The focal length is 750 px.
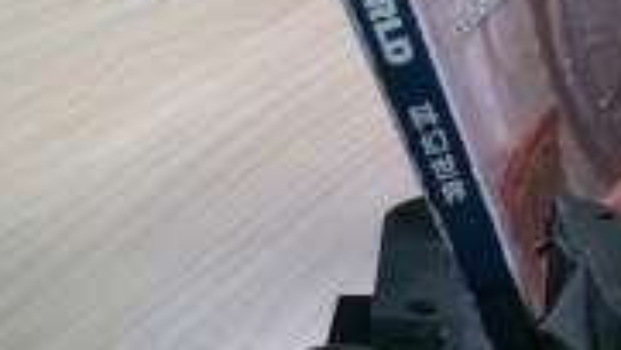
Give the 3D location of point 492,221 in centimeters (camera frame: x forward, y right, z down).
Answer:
(8.5, 2.1, 0.5)

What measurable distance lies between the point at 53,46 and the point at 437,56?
0.39 m

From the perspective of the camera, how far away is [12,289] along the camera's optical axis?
12.08 inches

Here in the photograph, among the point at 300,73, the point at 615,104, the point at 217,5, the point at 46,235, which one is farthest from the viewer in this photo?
the point at 217,5

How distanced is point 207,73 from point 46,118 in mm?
80

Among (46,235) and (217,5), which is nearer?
(46,235)

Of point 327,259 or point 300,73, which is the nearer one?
point 327,259

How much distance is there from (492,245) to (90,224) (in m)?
0.27

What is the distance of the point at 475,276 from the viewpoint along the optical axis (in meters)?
0.09

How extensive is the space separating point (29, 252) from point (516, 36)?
0.25m

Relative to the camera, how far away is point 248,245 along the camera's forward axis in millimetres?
312

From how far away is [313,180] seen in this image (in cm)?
33.8

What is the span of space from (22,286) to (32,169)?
0.226 ft

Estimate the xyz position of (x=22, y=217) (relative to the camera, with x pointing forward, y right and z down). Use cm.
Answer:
(33.7, -11.9, 1.9)

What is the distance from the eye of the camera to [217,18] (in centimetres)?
44.0

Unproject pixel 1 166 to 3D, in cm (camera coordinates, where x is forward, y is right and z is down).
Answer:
(36.3, -13.7, -0.3)

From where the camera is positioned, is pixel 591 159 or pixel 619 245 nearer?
pixel 619 245

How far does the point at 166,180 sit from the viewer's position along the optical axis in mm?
345

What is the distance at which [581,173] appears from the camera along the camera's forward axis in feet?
0.49

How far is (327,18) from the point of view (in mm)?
433

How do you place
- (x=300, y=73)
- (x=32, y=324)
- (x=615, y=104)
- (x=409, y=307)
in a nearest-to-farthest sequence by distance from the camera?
(x=409, y=307), (x=615, y=104), (x=32, y=324), (x=300, y=73)

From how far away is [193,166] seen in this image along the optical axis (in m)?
0.35

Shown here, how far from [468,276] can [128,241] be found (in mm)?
251
